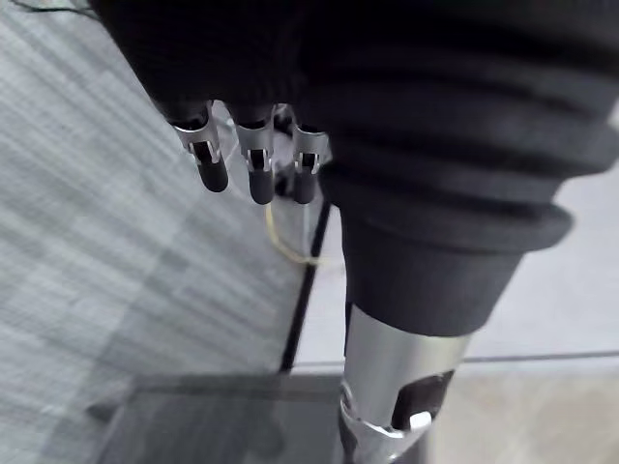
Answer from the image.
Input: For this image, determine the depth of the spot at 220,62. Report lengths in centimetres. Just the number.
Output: 6.6
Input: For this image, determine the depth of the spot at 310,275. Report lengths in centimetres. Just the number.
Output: 103.5
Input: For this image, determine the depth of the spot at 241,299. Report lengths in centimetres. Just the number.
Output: 82.7
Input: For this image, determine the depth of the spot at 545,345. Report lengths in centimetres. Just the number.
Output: 49.7
